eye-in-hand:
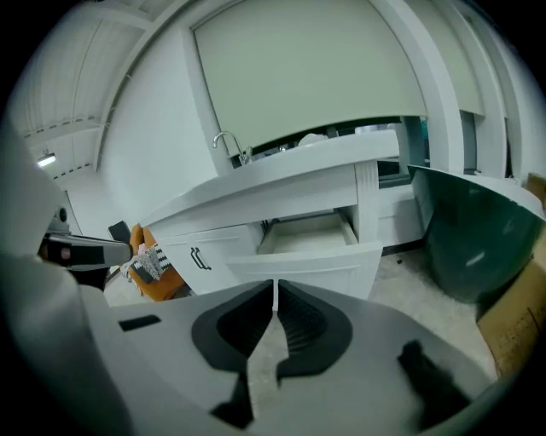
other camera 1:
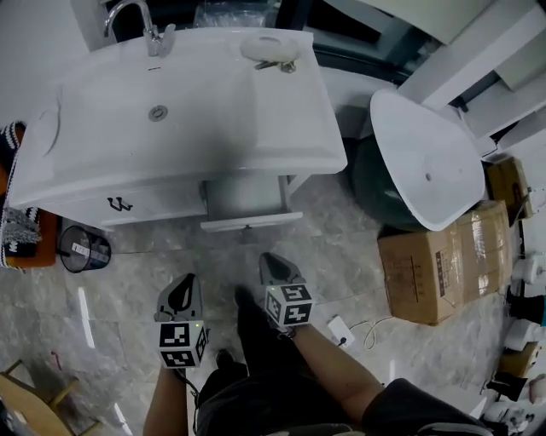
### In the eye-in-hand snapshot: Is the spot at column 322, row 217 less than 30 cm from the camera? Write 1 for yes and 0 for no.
0

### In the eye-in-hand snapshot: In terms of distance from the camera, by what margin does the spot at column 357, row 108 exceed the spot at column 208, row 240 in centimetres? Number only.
17

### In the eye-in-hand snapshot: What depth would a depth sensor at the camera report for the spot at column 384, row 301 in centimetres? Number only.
52

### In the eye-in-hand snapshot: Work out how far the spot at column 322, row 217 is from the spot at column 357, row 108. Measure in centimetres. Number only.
83

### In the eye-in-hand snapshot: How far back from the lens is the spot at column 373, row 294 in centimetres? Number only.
59

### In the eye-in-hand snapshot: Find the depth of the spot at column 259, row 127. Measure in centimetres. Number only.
82

